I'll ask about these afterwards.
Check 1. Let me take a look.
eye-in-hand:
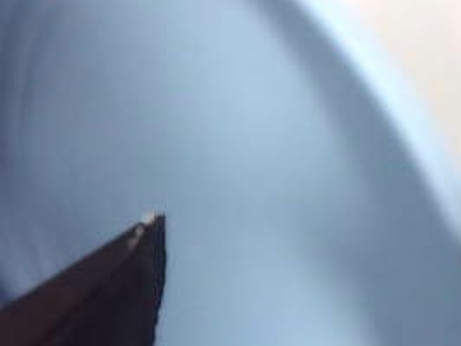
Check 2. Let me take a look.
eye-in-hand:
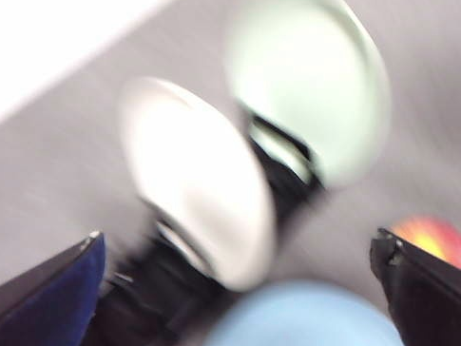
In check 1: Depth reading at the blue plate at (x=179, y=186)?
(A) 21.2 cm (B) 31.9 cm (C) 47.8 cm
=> A
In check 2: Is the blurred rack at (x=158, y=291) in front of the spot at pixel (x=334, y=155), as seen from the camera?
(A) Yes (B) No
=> A
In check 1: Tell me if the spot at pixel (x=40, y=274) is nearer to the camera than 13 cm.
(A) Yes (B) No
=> B
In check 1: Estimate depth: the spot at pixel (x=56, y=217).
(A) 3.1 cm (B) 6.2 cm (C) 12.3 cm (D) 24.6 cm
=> D
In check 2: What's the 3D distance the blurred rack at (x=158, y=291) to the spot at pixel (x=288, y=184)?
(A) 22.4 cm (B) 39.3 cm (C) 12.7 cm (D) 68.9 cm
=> B
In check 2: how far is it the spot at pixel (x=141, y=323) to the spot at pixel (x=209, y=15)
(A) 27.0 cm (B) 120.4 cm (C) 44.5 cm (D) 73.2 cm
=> D
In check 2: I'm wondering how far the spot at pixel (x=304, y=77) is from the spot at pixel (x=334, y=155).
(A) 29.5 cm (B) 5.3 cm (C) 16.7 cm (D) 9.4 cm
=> D
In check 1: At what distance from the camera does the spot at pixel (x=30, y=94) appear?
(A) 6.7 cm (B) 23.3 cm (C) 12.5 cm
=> B
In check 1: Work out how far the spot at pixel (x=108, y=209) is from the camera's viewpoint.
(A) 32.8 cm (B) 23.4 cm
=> B
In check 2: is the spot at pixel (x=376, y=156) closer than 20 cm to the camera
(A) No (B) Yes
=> A
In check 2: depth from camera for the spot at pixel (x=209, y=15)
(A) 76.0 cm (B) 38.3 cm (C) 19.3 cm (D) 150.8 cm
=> A
